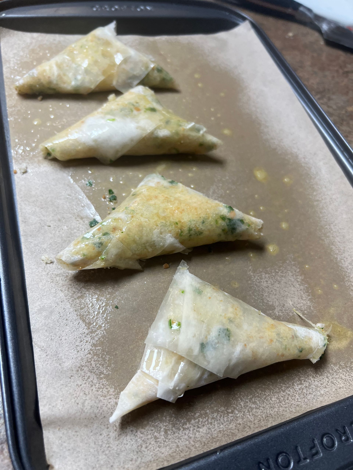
depth of the phyllo dough triangle near <210, 342>:
9.6 in
